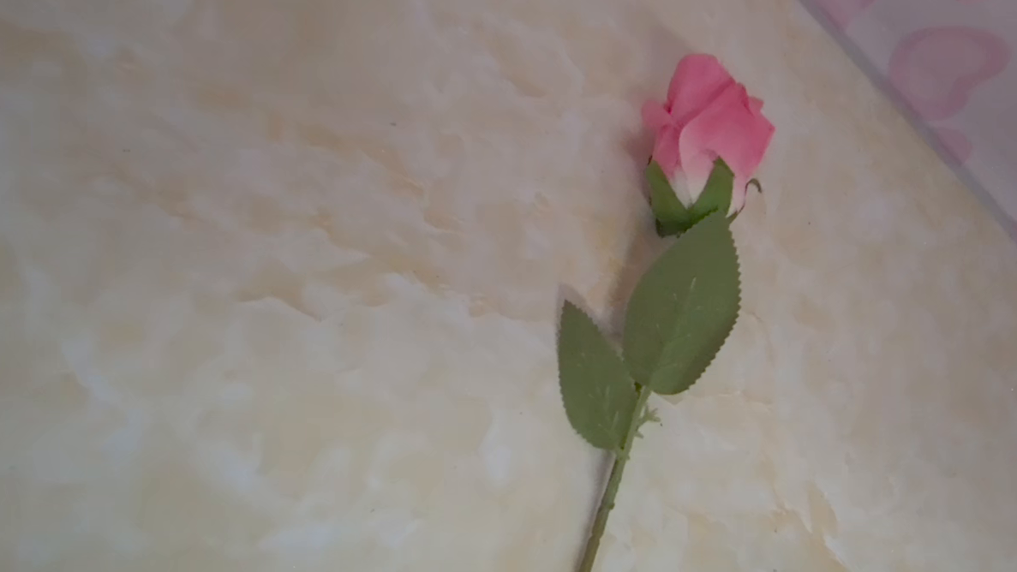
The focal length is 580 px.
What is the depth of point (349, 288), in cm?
20.8
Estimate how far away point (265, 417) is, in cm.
19.2
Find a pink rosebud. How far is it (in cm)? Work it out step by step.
Position in the image: (709, 123)
Edge pixels: (669, 180), (747, 95)
Size in the image = √((747 − 669)² + (180 − 95)²) = 115 px
True size ≈ 4.7 cm
Depth = focal length × true size / size in the image = 580 × 4.7 / 115 = 23.7 cm
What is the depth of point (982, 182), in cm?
37.7
